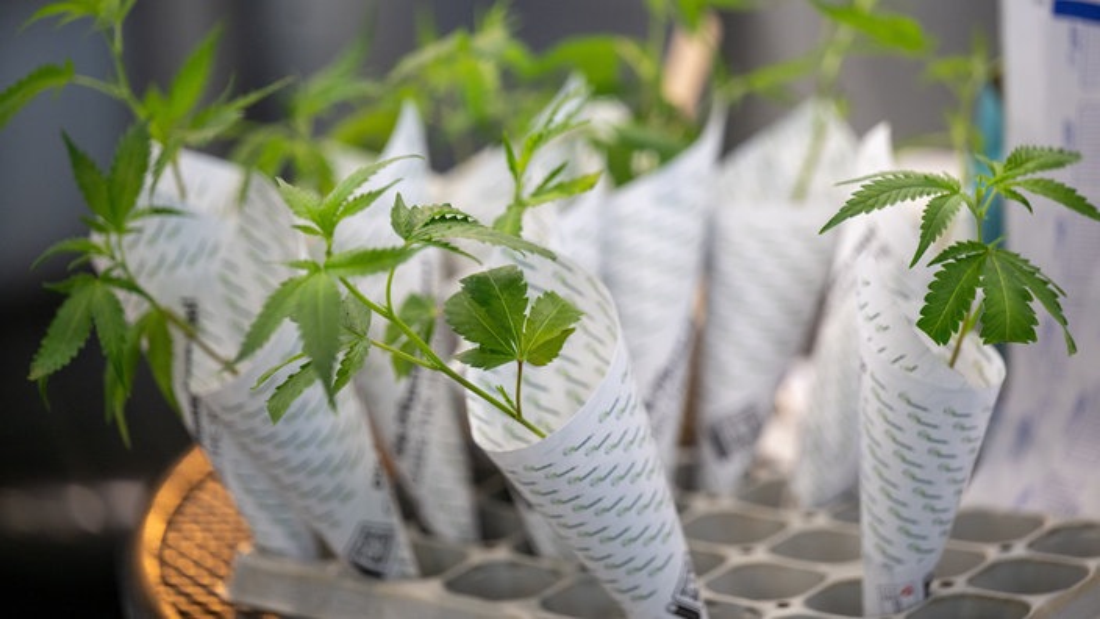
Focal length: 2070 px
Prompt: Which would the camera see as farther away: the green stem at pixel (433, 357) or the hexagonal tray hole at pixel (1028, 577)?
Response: The hexagonal tray hole

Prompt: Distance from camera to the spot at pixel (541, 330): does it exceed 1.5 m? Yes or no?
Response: No

